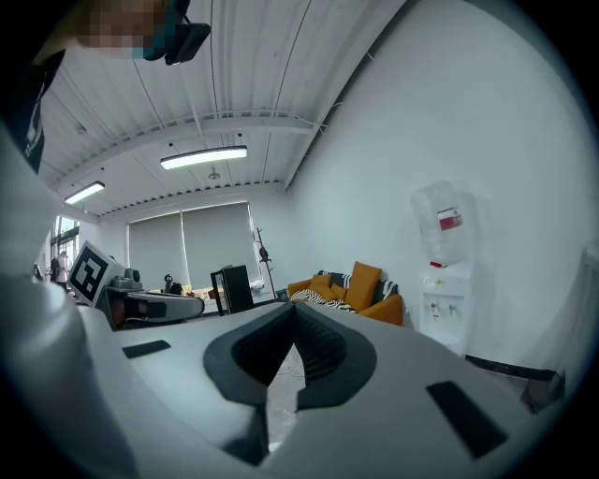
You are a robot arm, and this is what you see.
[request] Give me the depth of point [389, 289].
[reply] 113.3 cm
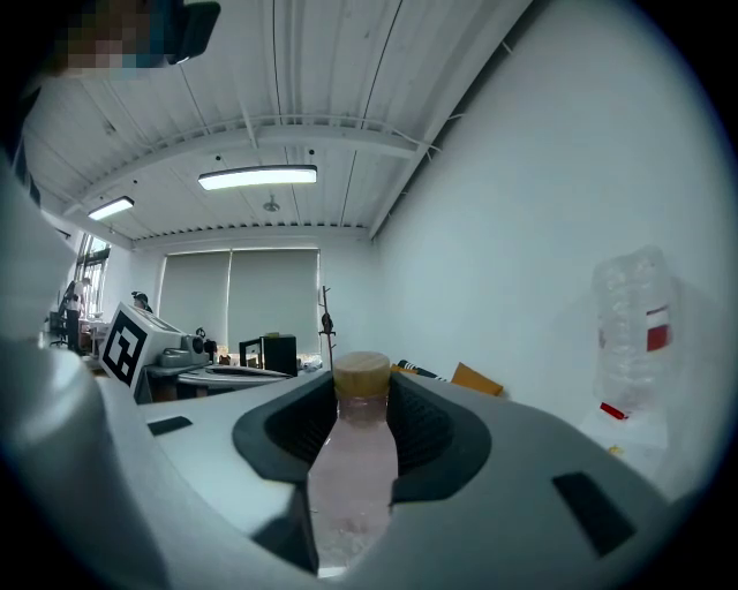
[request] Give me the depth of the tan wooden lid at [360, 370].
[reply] 8.8 cm
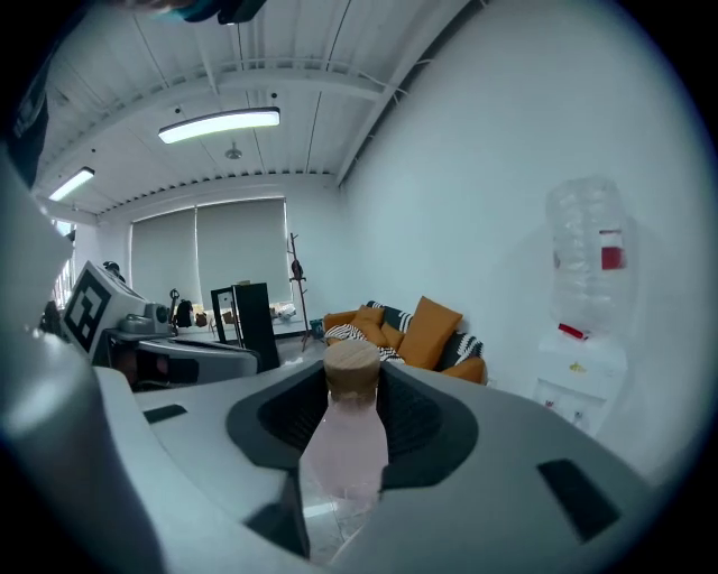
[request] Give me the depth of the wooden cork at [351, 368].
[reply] 8.6 cm
